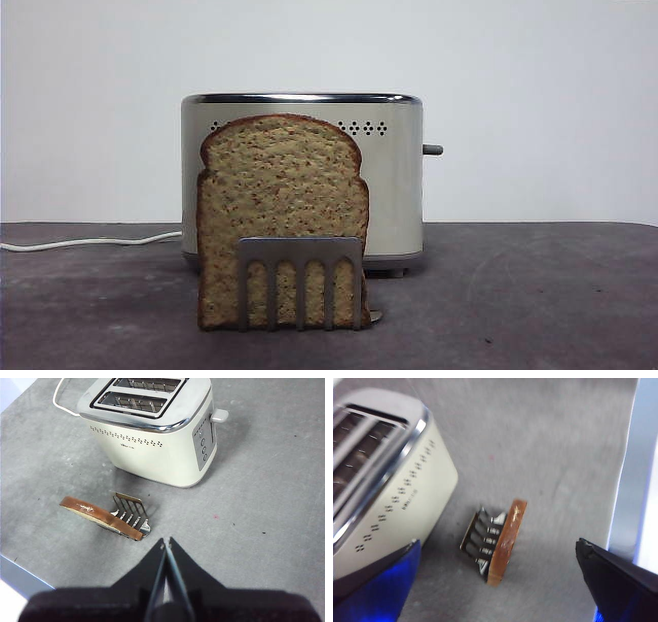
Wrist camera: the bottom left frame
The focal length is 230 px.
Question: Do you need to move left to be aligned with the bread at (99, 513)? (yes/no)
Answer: yes

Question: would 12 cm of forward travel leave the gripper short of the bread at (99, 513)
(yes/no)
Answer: yes

